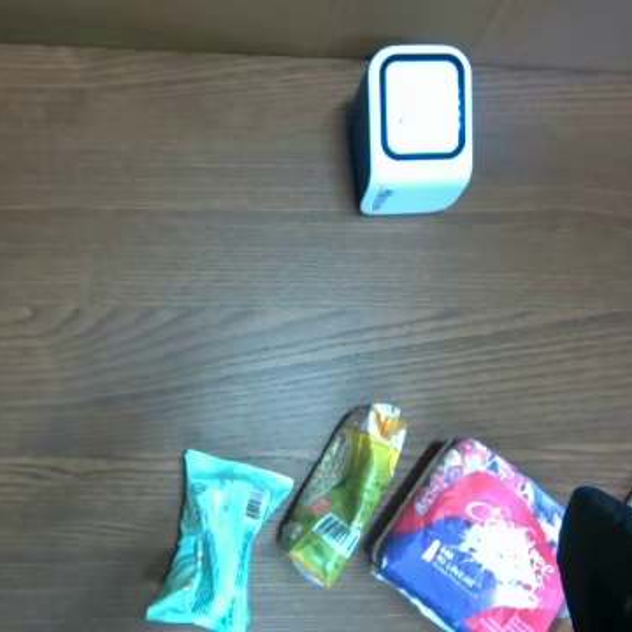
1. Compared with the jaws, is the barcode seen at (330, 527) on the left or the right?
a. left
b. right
b
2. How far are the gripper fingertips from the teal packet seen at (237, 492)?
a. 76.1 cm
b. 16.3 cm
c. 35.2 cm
c
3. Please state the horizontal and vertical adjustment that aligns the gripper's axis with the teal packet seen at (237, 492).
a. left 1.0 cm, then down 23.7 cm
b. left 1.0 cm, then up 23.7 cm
a
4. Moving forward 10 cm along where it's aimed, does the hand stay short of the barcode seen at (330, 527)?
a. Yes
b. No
a
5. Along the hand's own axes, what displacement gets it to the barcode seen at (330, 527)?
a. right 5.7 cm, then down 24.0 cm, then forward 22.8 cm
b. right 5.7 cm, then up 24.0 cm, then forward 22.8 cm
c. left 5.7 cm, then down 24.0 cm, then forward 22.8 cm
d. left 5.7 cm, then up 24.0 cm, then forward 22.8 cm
a
